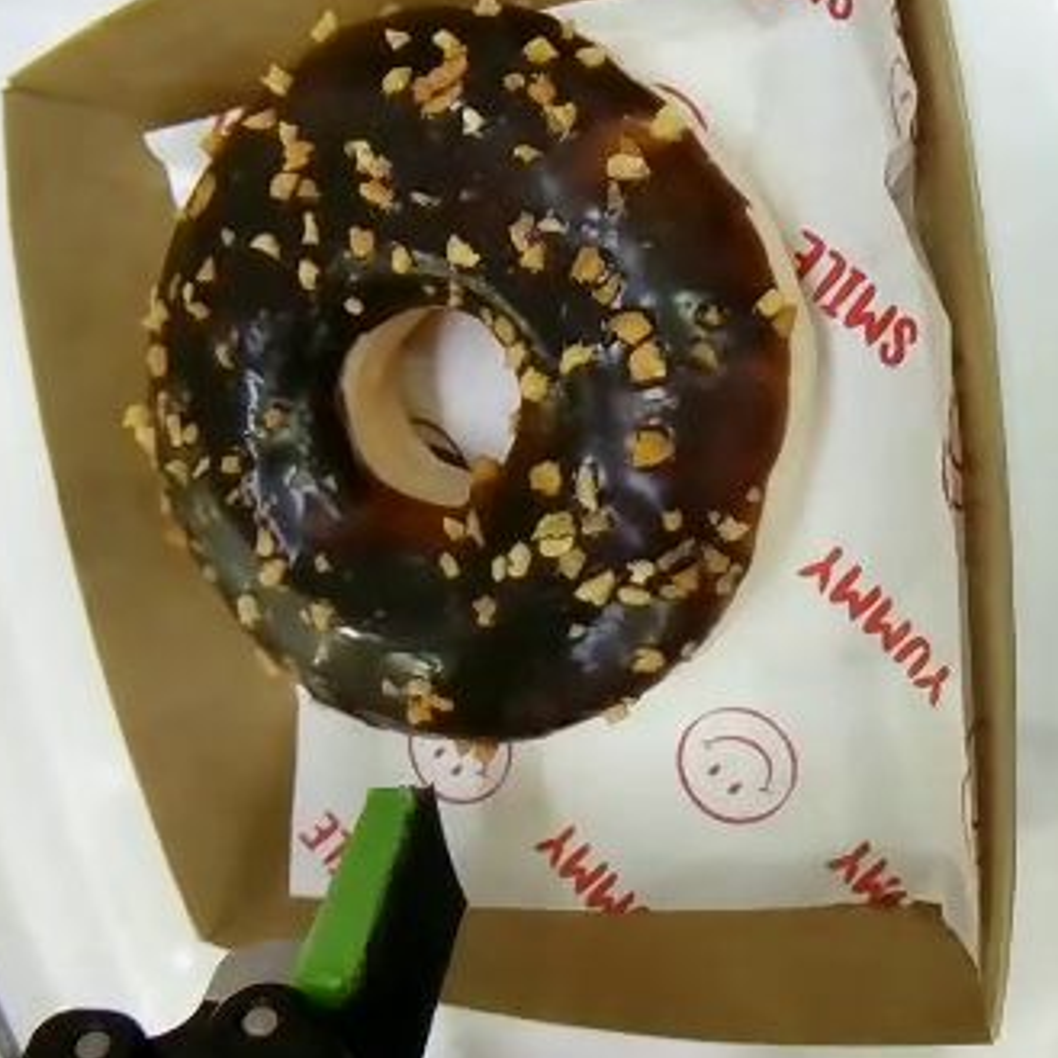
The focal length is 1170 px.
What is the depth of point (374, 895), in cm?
11.8
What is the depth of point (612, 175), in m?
0.121
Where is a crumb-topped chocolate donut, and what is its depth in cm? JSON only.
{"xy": [451, 155], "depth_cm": 12.5}
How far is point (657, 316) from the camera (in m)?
0.120
